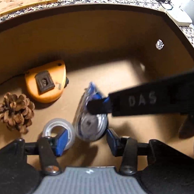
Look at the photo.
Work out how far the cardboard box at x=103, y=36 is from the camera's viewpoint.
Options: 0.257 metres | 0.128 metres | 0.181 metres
0.181 metres

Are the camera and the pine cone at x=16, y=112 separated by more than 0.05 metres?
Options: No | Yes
Yes

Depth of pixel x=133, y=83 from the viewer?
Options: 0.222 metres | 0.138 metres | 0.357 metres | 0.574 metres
0.222 metres

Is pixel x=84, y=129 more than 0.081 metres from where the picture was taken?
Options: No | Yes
Yes

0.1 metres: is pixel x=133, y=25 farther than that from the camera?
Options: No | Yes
Yes

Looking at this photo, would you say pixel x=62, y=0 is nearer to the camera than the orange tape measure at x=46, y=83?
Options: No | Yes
No

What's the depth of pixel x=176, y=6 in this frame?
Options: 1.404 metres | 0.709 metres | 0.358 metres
0.358 metres

